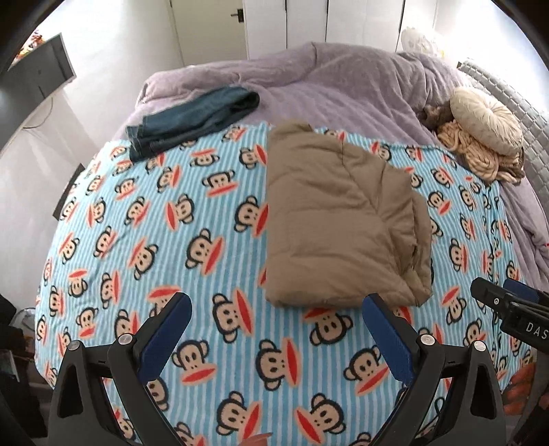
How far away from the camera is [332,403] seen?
0.234 metres

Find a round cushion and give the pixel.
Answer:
(487, 119)

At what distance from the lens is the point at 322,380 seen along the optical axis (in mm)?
260

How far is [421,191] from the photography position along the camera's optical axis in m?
0.465

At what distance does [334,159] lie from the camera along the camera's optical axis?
1.067 ft

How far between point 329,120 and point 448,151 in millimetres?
459

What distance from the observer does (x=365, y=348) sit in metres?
0.284

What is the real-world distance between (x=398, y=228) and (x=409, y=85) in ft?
2.522

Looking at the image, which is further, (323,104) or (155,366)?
(323,104)

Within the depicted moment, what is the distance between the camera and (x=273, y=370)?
10.66 inches

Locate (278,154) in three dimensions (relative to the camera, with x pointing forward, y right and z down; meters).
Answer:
(0.357, 0.005, -0.141)

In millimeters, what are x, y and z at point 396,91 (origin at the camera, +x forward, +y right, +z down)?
(593, 477, -562)

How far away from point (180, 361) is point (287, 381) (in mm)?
173

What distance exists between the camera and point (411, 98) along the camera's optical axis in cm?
61.0

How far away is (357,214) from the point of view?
284 mm

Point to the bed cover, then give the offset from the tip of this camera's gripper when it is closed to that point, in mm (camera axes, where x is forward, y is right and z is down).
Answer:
(343, 82), offset (557, 285, -672)

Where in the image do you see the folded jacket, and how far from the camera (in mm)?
[340, 219], 281 mm

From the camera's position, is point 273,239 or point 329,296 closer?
point 329,296

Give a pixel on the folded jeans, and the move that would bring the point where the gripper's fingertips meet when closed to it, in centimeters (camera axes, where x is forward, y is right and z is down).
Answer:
(192,119), offset (41.4, -25.4, -38.5)

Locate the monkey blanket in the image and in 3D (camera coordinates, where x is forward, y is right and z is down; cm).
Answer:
(192, 246), at (36.9, -15.3, 2.4)

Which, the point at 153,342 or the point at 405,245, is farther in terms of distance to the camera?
the point at 405,245

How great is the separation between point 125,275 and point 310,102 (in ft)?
2.524
